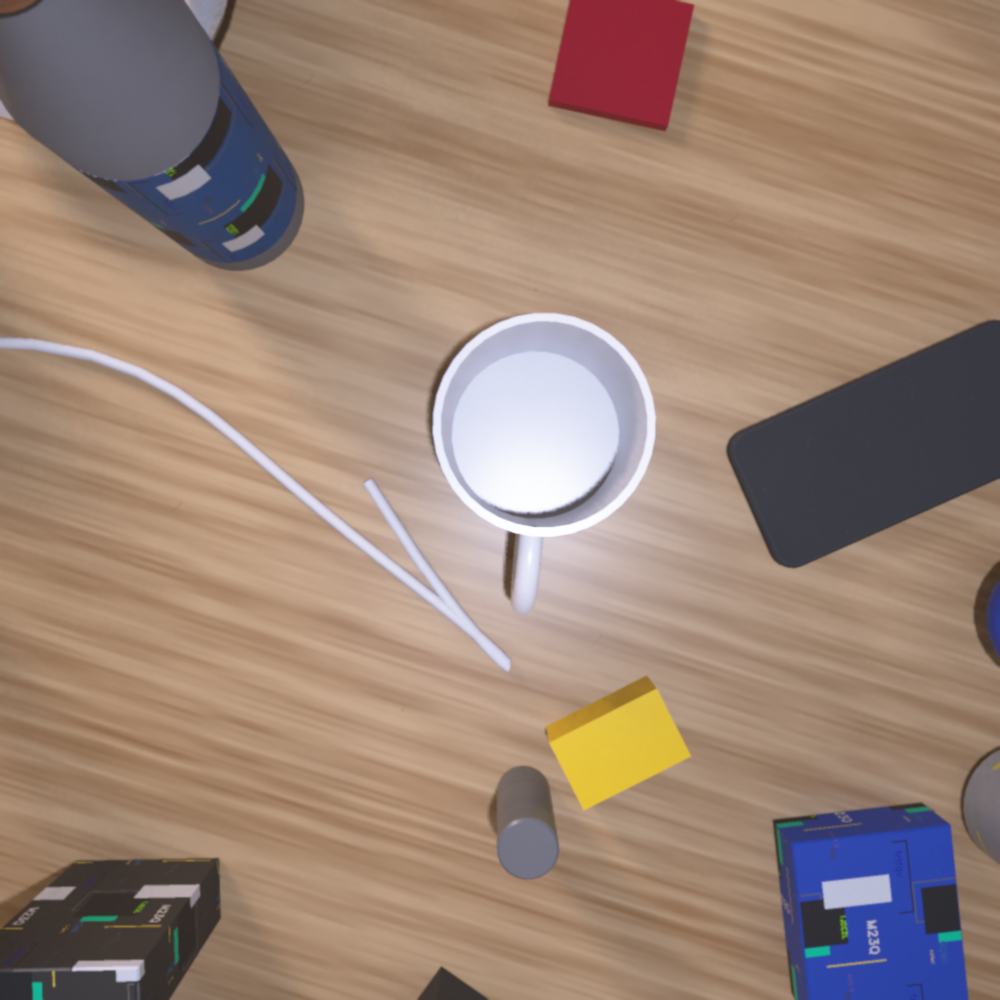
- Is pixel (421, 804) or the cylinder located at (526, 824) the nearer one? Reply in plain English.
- The cylinder located at (526, 824) is the nearer one.
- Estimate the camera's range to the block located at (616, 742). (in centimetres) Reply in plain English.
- Around 36.8cm.
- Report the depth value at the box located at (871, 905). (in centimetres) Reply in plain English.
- The depth is 36.8cm.
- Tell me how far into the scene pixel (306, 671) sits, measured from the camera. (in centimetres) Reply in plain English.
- Roughly 39.2cm.
